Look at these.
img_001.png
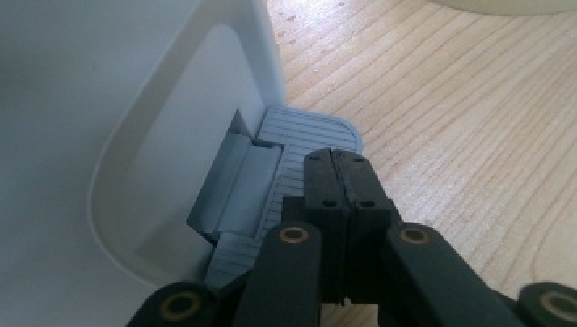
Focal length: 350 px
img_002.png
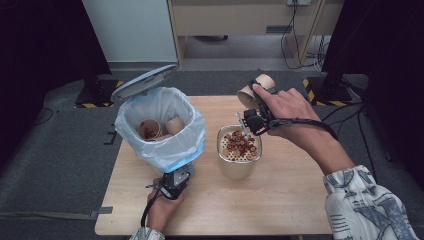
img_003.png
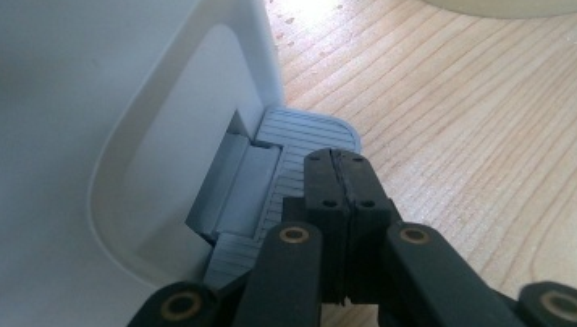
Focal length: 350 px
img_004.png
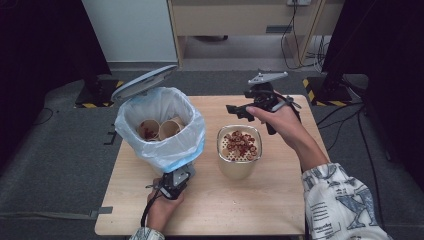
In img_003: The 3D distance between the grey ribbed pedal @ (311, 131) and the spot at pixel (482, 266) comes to 68 millimetres.
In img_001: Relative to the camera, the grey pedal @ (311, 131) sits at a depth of 123 millimetres.
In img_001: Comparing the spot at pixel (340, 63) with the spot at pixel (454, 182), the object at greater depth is the spot at pixel (340, 63).
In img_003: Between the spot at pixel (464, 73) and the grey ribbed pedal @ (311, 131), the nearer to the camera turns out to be the grey ribbed pedal @ (311, 131).
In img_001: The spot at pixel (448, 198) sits 119 millimetres from the camera.
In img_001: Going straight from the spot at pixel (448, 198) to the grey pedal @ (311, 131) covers 52 millimetres.
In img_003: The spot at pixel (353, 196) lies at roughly 79 millimetres from the camera.
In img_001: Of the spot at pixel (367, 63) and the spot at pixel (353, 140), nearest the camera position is the spot at pixel (353, 140).
